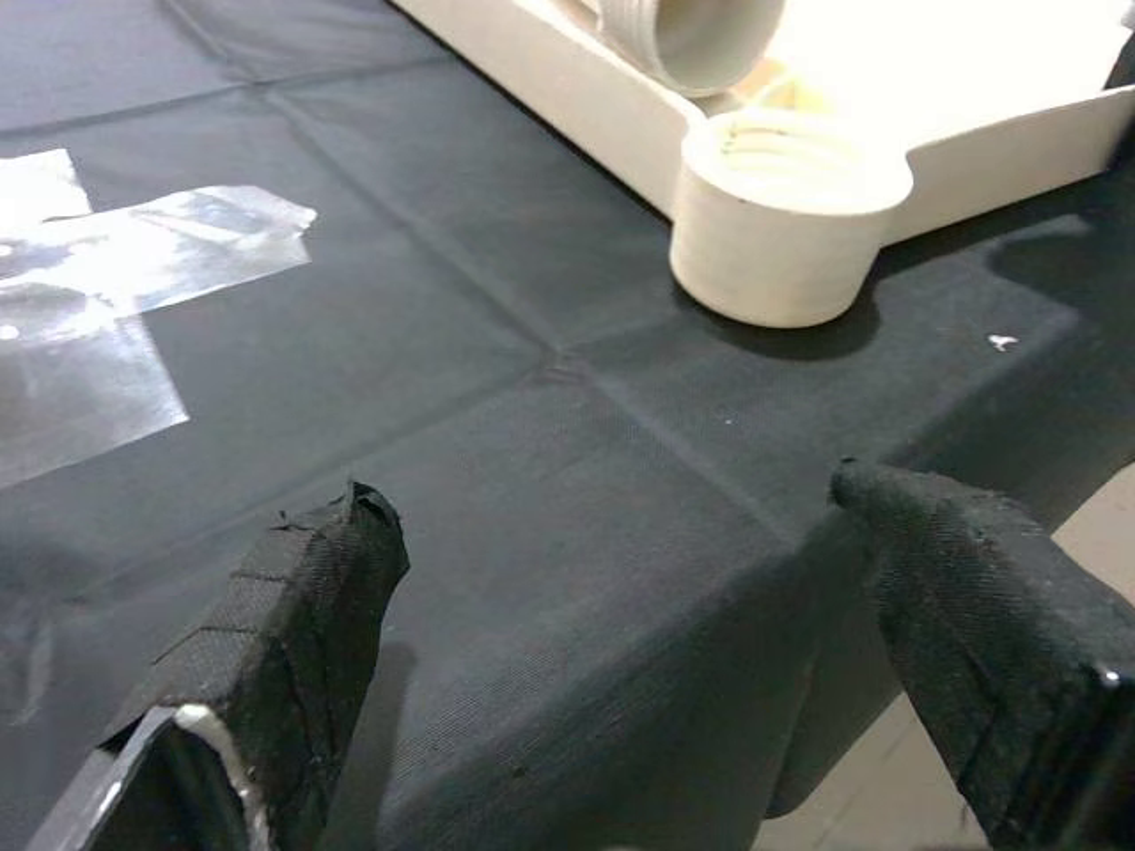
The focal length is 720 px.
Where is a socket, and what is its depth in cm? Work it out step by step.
Pixel: (779, 211)
Opposite edges: (675, 200), (885, 237)
Apparent size = sqrt((885 - 675)^2 + (237 - 200)^2) = 213 px
Real size ≈ 5.8 cm
Distance from the camera = focal length * real size / apparent size = 720 * 5.8 / 213 = 19.6 cm
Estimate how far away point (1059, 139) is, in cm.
24.0
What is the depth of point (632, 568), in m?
0.150
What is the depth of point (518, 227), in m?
0.239
